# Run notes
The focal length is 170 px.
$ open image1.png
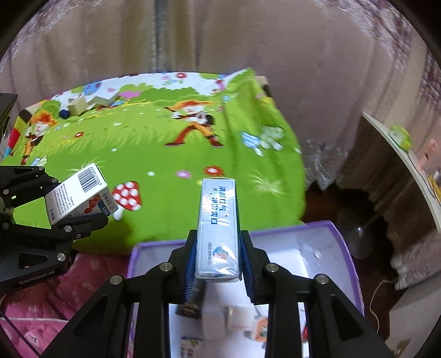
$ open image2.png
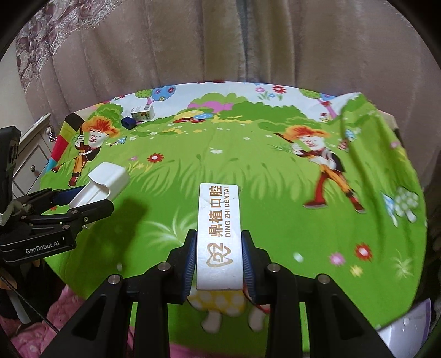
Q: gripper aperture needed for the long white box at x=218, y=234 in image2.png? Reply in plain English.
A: 29 mm or so.
